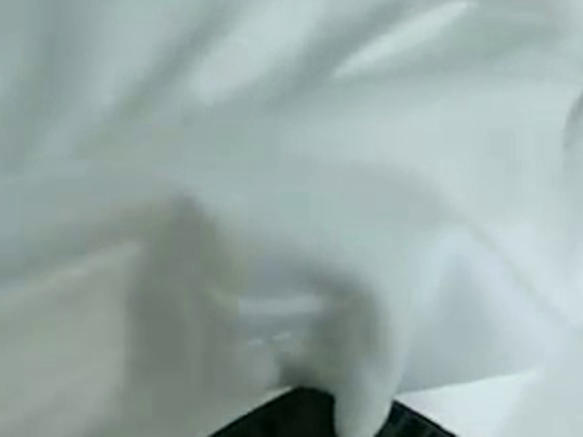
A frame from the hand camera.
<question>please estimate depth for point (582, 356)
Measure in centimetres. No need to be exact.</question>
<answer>Approximately 14 centimetres</answer>
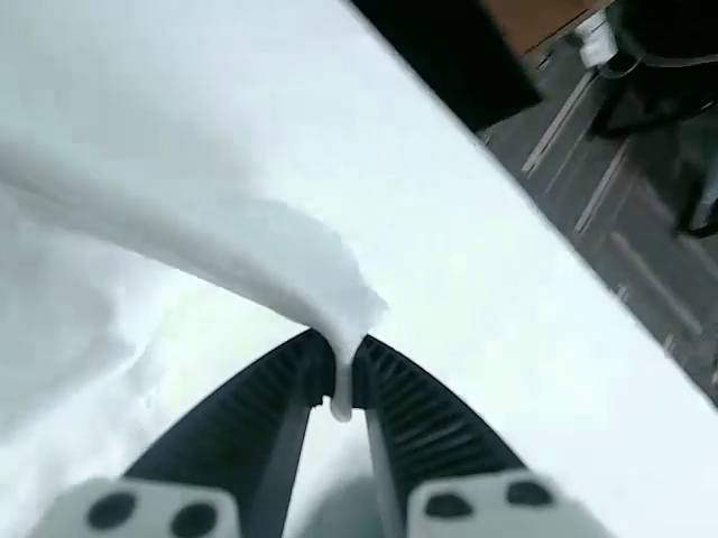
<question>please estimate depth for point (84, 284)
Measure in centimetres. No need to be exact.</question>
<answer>Approximately 25 centimetres</answer>
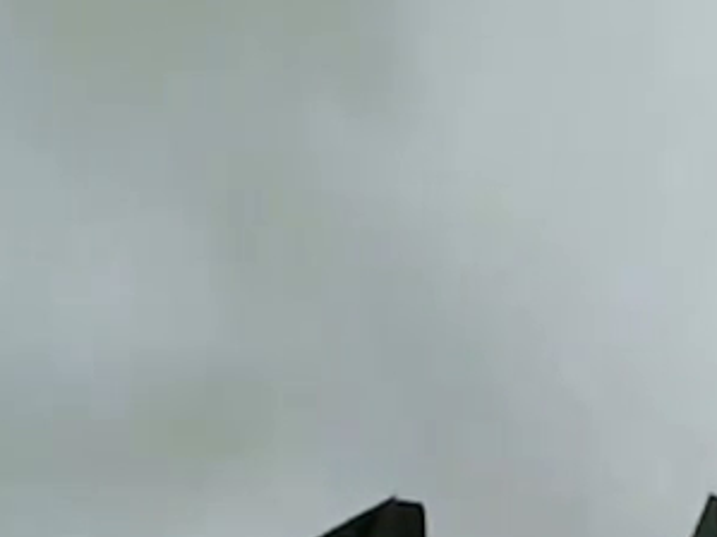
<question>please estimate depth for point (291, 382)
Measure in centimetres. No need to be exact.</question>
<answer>Approximately 21 centimetres</answer>
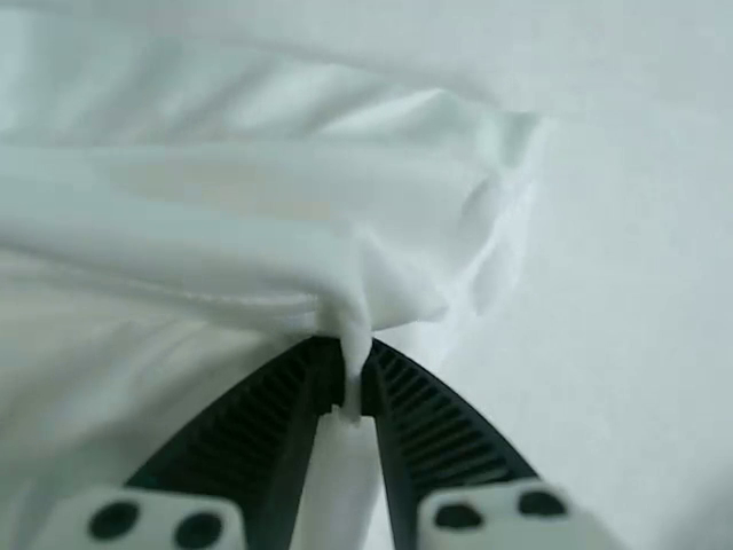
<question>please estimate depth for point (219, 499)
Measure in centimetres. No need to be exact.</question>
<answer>Approximately 8 centimetres</answer>
